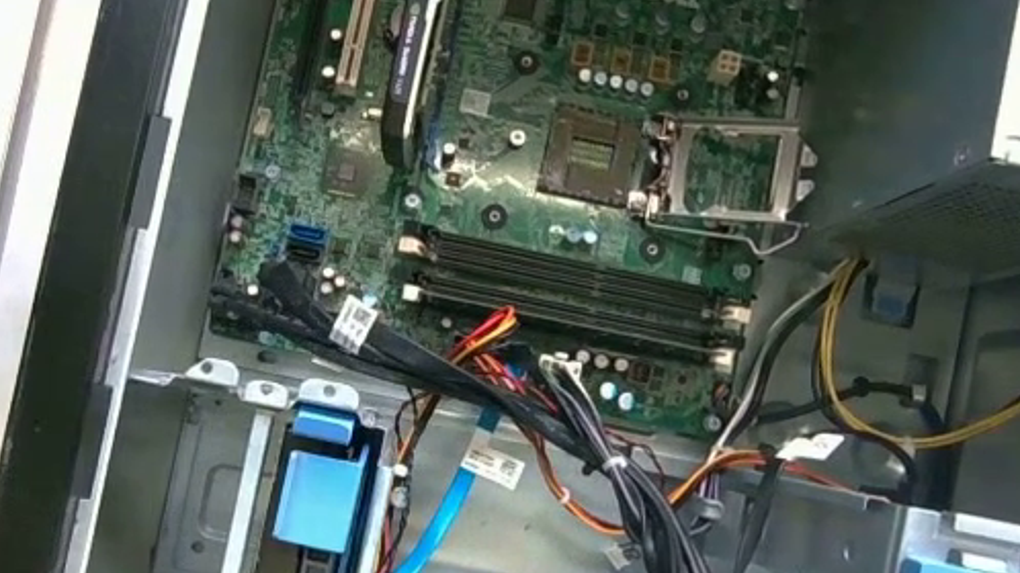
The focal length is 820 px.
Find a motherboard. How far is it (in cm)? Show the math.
Position in the image: (529, 86)
Edge pixels: (262, 69), (791, 200)
Size in the image = √((791 − 262)² + (200 − 69)²) = 545 px
Real size ≈ 24.6 cm
Distance = focal length × real size ÷ size in the image = 820 × 24.6 ÷ 545 = 37.0 cm
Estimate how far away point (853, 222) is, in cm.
31.8
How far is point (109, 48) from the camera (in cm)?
21.9
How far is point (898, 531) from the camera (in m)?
0.233
